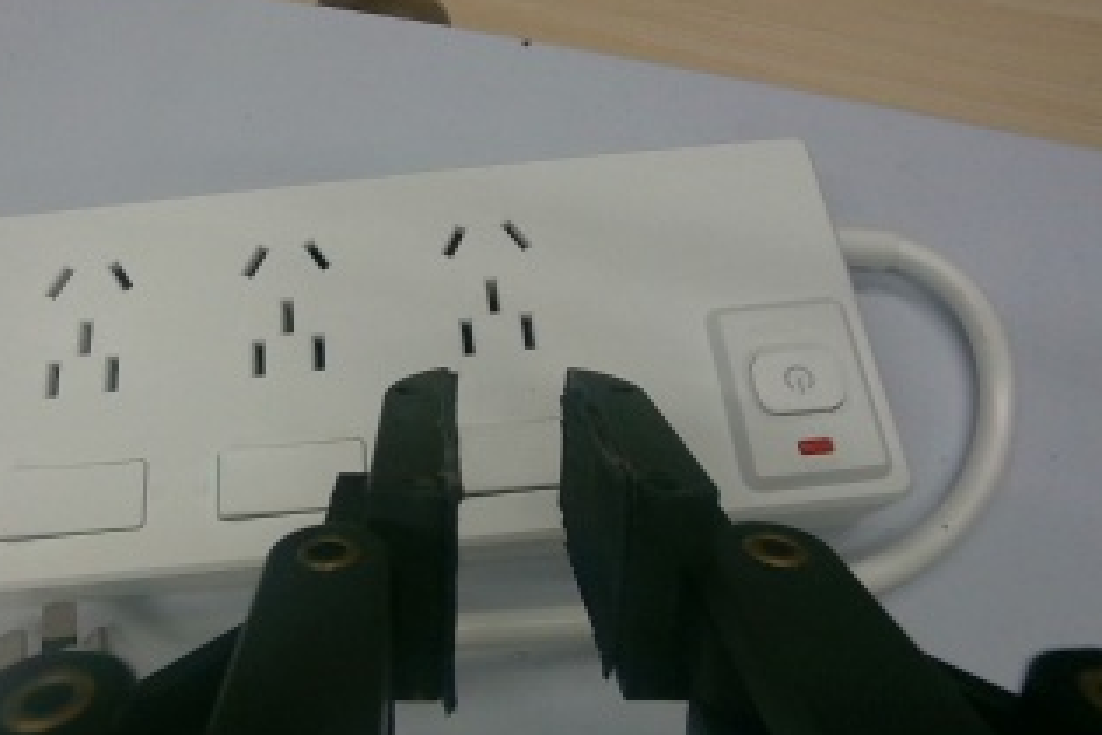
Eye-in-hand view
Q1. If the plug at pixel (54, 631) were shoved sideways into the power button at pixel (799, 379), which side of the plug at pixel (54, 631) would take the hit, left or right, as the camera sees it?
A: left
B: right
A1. B

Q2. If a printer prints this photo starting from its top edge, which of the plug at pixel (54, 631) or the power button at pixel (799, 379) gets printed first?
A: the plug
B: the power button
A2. B

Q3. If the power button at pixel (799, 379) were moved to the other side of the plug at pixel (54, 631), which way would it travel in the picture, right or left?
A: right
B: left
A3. B

